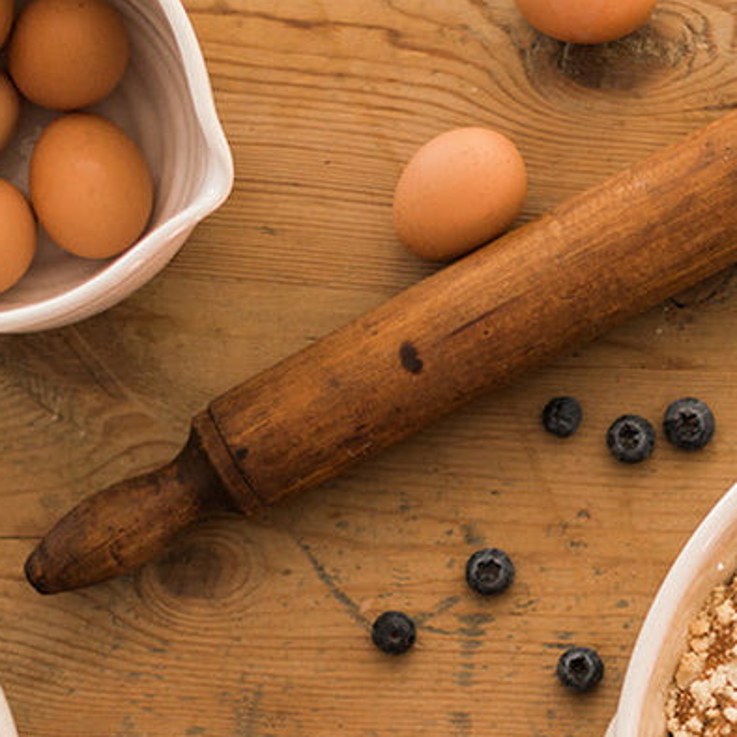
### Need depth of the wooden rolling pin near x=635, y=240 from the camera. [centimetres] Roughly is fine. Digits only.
80

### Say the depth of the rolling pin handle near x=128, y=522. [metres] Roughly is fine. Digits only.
0.81

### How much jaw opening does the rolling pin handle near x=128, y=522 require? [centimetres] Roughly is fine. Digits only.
3

